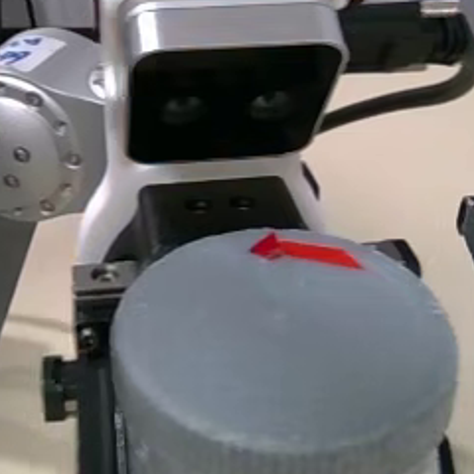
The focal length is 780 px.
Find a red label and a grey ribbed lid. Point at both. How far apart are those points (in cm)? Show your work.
Red label: at (271, 247), depth ≈ 12.1 cm
Grey ribbed lid: at (285, 378), depth ≈ 9.2 cm
Offset in the image plane ≈ 1.3 cm
Depth offset = 12.1 − 9.2 = 2.9 cm
Total distance = √(offset in the image plane² + depth offset²) = √(1.3² + 2.9²) = 3.2 cm
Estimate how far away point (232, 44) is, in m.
0.136
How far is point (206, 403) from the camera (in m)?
0.088
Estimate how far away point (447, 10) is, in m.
0.162
